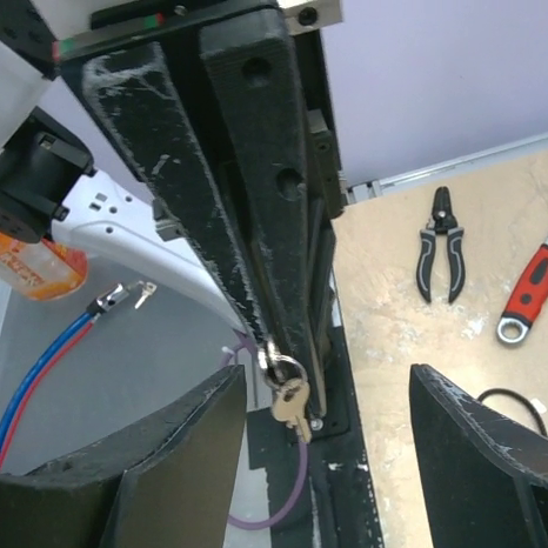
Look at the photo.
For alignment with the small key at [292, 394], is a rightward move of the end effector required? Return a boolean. False
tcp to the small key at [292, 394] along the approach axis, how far 7 millimeters
